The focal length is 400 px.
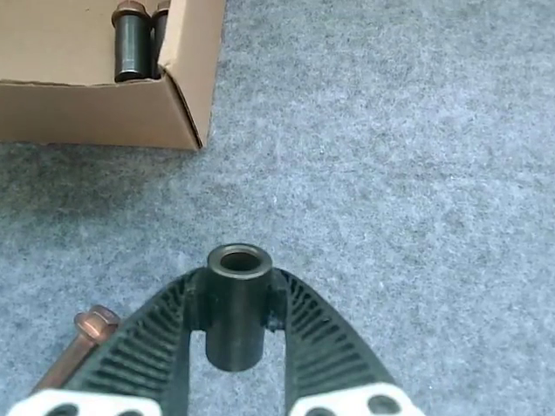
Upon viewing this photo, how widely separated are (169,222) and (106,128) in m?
0.05

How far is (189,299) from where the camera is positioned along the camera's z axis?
0.11 meters

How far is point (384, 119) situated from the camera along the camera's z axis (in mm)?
201

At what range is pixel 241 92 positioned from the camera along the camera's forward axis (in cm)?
20.5

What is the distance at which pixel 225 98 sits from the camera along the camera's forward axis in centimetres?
20.4

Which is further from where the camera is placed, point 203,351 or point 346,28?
point 346,28

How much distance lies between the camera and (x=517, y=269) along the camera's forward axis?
0.591 ft

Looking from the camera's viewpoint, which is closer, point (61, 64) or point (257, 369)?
point (257, 369)

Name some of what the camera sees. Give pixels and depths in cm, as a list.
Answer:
- held sleeve [236, 330]: 11.4 cm

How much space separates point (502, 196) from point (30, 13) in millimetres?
271

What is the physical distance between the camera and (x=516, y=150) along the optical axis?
0.646 feet

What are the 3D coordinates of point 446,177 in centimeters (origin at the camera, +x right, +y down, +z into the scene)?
(8.1, -1.5, 19.3)

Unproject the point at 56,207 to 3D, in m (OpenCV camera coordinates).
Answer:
(-0.107, 0.000, 0.191)

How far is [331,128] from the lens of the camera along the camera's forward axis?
20.0 cm

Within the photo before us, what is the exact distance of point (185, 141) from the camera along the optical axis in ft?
0.60

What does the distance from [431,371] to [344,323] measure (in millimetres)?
92

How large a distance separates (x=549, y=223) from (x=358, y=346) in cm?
14.5
